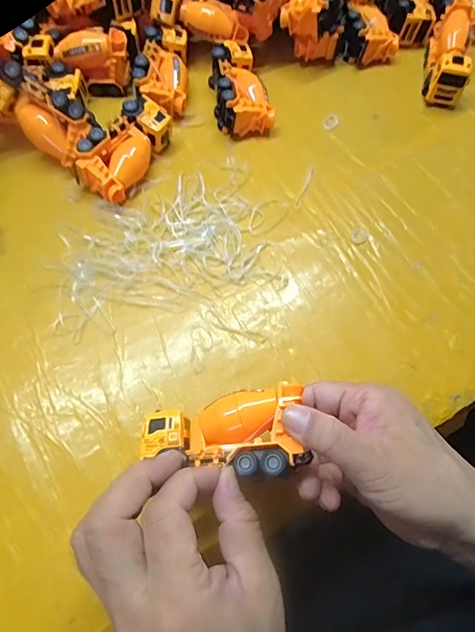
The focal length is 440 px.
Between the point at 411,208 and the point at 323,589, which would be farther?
the point at 411,208

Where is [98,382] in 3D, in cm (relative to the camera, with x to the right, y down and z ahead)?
(-10.9, 5.3, 34.7)

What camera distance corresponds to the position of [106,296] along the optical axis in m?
0.378

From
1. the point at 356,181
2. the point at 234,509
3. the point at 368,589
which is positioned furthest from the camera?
the point at 356,181

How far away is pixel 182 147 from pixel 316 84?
17.5 centimetres

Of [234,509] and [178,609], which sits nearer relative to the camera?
[178,609]

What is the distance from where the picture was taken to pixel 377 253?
1.335 feet

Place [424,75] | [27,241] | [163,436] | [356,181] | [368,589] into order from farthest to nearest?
[424,75] > [356,181] > [27,241] > [368,589] > [163,436]

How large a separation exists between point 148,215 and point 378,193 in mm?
226

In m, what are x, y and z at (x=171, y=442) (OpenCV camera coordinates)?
(-0.041, 0.078, 0.271)

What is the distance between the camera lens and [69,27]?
0.479m

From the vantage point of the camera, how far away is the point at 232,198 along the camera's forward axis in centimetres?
42.6

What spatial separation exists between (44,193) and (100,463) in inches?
10.23

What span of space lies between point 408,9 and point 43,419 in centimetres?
57.8

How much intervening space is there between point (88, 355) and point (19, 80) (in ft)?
0.854

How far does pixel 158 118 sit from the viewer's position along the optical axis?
43.0cm

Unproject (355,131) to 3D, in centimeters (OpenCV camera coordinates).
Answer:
(12.6, -19.9, 47.6)

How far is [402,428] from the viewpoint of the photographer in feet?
0.838

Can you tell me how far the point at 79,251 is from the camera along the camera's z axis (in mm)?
397

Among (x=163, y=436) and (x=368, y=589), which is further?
(x=368, y=589)

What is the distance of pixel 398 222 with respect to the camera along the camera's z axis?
1.387 feet

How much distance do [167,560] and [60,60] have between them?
1.545ft

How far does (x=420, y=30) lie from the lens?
0.526 metres
